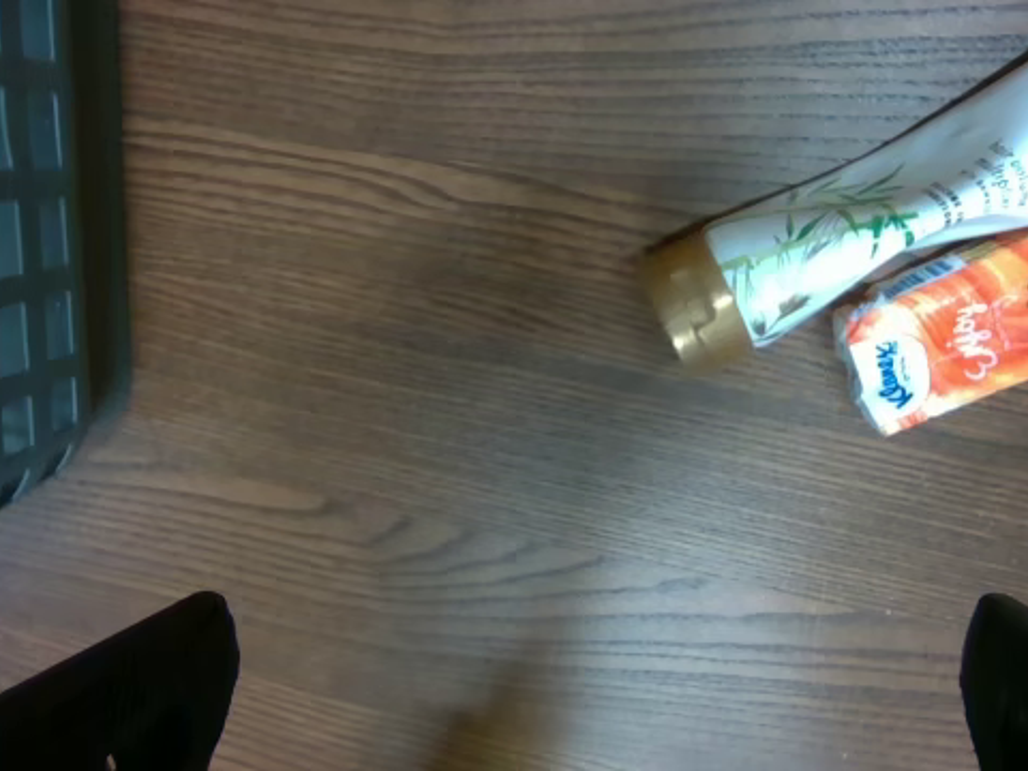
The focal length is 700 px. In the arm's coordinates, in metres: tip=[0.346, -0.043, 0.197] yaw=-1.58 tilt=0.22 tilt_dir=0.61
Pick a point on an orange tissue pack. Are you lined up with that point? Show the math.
Orange tissue pack: at (962, 330)
Going straight down, the gripper lands at: (648, 335)
Error right in the picture ≈ 0.107 m
Error up in the picture ≈ 0.015 m
Picture right, in the arm's axes = (cos(yaw), sin(yaw)) = (cos(-1.58), sin(-1.58)) = (-0.009, -1.000)
Picture up, in the arm's axes = (-sin(yaw), cos(yaw)) = (1.000, -0.009)
Move = error right × picture right + error up × picture up = 0.107 × (-0.009, -1.000) + 0.015 × (1.000, -0.009) = (0.014, -0.107) m
Goal = tip + move = (0.346, -0.043) + (0.014, -0.107) = (0.360, -0.150) m
Length of the move = √(0.014² + (-0.107)²) = 0.108 m
Lined up (within 0.02 m)? 0.108 ≥ 0.02, so no
